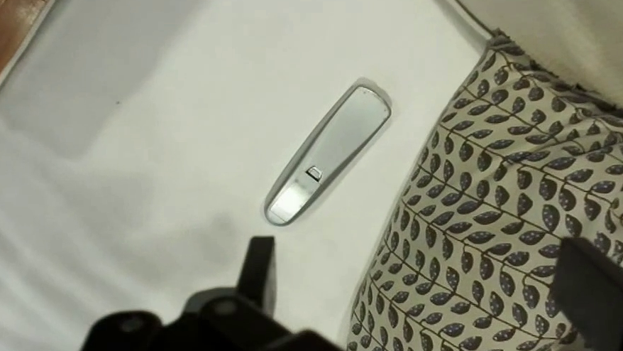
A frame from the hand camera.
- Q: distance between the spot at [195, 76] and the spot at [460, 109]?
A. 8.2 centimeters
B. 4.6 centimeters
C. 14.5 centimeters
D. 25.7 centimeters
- D
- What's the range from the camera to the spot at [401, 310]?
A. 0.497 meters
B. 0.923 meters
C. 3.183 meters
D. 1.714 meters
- A
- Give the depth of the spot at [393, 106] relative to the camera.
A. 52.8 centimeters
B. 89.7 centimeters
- A
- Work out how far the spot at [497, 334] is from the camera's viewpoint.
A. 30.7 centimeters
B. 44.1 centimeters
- B
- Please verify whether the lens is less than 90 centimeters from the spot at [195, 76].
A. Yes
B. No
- A
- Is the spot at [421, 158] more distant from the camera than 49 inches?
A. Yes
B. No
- B
